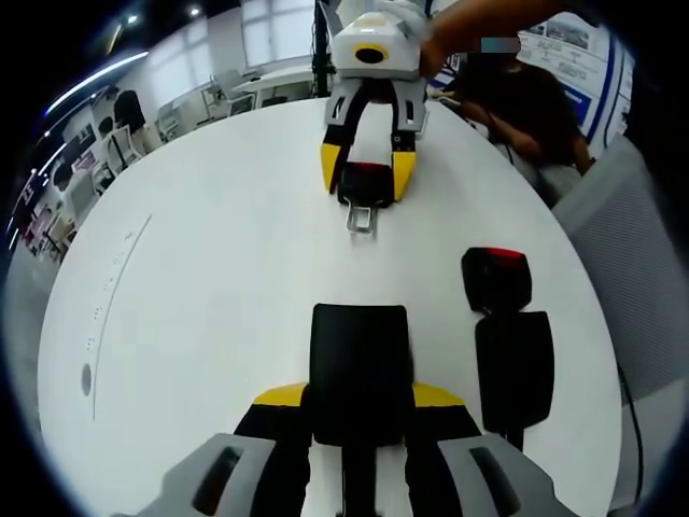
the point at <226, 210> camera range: 21 cm
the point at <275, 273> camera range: 17 cm
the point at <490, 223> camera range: 19 cm
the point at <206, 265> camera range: 17 cm
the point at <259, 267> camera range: 17 cm
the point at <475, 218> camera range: 20 cm
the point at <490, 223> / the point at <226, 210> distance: 27 cm
